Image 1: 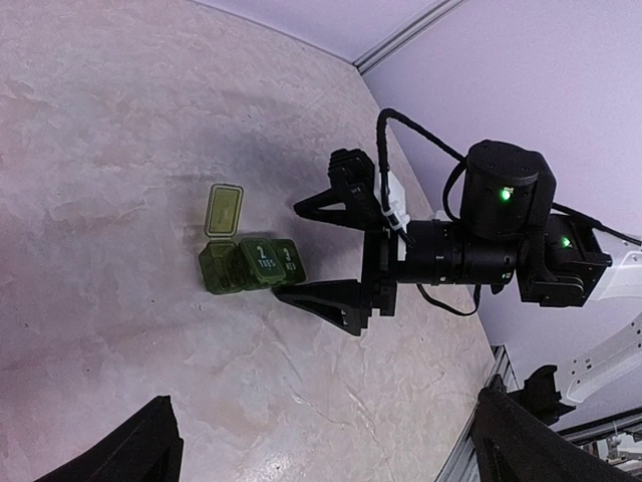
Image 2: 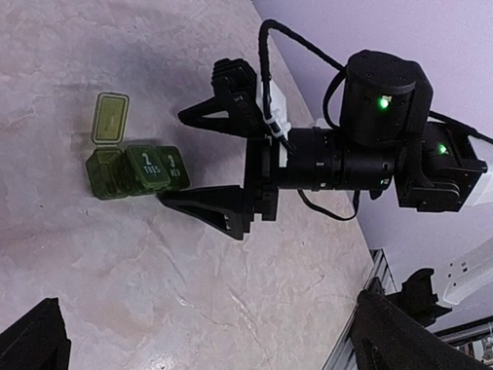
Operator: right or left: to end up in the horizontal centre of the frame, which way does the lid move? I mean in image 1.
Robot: Right
